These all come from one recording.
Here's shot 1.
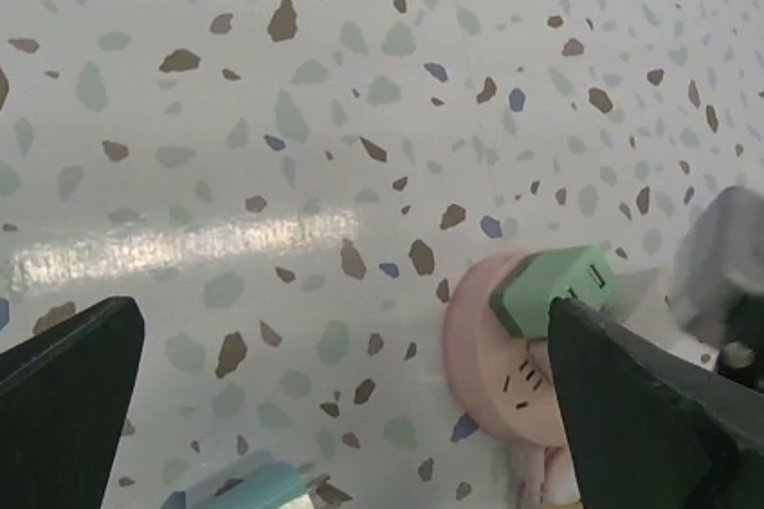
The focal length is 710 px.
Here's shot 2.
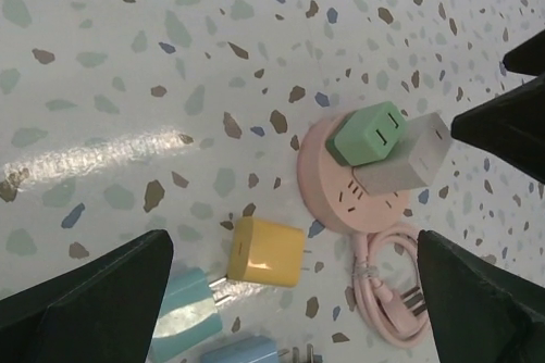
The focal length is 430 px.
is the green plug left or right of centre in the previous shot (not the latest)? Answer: Right.
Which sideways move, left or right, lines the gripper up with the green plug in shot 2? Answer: Right.
